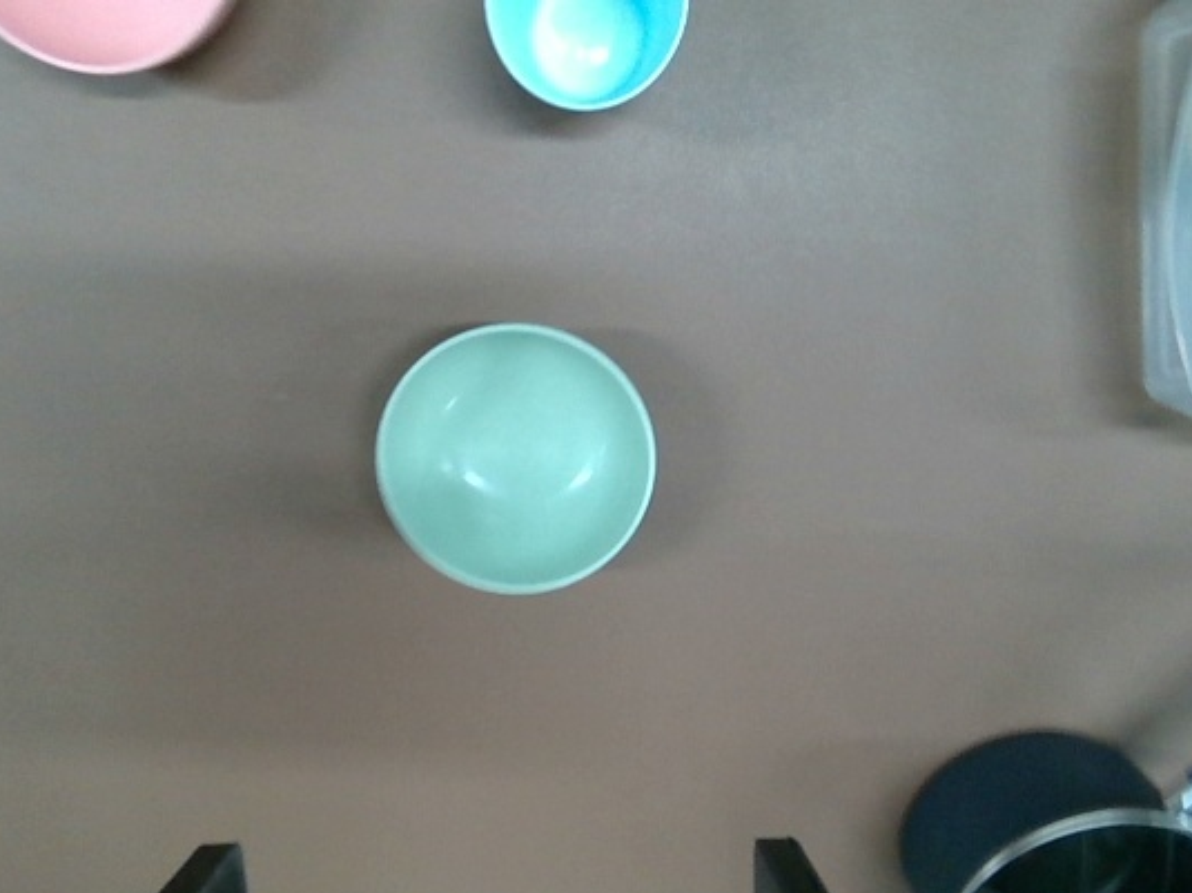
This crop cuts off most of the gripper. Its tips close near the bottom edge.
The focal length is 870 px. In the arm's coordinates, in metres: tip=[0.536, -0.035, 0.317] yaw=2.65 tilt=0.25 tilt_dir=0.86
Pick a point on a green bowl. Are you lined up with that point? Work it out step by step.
Green bowl: pixel (518, 433)
Going straight down, the gripper lands at: (564, 442)
Error right in the image ≈ -0.025 m
Error up in the image ≈ 0.004 m
Image right, in the arm's axes = (cos(yaw), sin(yaw)) = (cos(2.65), sin(2.65)) = (-0.882, 0.472)
Image up, in the arm's axes = (-sin(yaw), cos(yaw)) = (-0.472, -0.882)
Move = error right * image right + error up * image up = -0.025 * (-0.882, 0.472) + 0.004 * (-0.472, -0.882) = (0.020, -0.015) m
New position = tip + move = (0.536, -0.035) + (0.020, -0.015) = (0.556, -0.050) m
Length of the move = sqrt(0.020^2 + (-0.015)^2) = 0.025 m
Lined up (within 0.02 m)? 0.025 >= 0.02, so no
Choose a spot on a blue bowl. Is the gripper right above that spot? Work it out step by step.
Blue bowl: pixel (582, 54)
Going straight down, the gripper lands at: (564, 442)
Error right in the image ≈ 0.011 m
Error up in the image ≈ 0.184 m
Image right, in the arm's axes = (cos(yaw), sin(yaw)) = (cos(2.65), sin(2.65)) = (-0.882, 0.472)
Image up, in the arm's axes = (-sin(yaw), cos(yaw)) = (-0.472, -0.882)
Move = error right * image right + error up * image up = 0.011 * (-0.882, 0.472) + 0.184 * (-0.472, -0.882) = (-0.097, -0.157) m
New position = tip + move = (0.536, -0.035) + (-0.097, -0.157) = (0.439, -0.192) m
Length of the move = sqrt((-0.097)^2 + (-0.157)^2) = 0.185 m
Lined up (within 0.02 m)? 0.185 >= 0.02, so no
